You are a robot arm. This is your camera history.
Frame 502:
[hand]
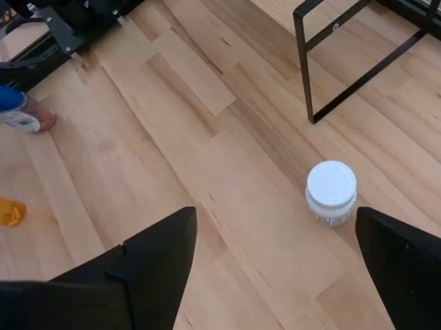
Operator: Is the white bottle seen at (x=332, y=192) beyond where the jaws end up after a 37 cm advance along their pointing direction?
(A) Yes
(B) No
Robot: (B)
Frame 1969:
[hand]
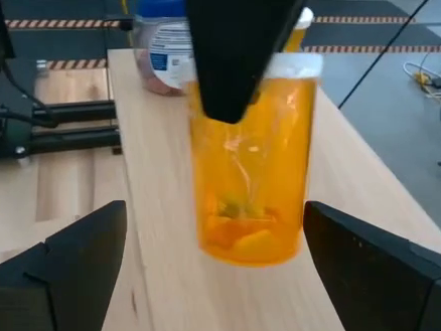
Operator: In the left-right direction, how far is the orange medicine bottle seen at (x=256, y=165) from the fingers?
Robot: 1.2 cm right
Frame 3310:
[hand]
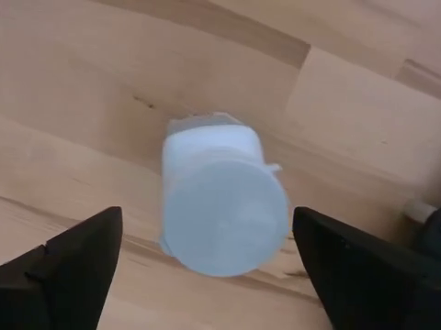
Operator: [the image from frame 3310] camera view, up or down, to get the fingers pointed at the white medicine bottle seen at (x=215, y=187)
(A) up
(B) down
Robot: (A)
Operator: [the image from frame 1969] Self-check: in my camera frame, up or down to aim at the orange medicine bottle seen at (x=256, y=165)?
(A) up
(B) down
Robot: (A)
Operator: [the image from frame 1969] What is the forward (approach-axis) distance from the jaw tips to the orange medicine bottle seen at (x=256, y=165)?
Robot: 0.7 cm
